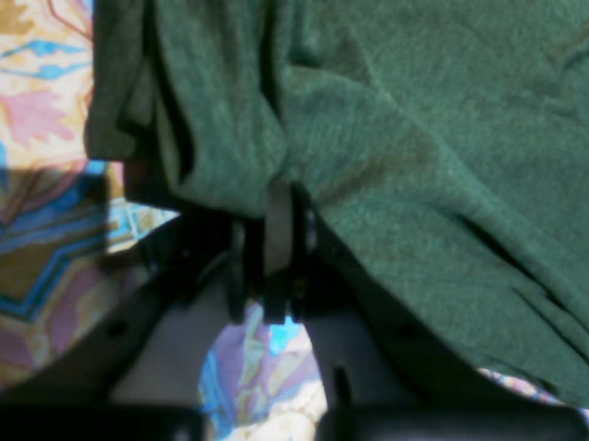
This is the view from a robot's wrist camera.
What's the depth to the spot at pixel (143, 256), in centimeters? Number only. 10.0
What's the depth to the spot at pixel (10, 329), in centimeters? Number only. 8.6
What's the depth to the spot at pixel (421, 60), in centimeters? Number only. 15.3
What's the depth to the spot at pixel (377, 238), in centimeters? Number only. 13.1
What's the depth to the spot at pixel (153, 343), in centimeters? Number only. 6.0
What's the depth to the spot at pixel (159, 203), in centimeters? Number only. 9.8
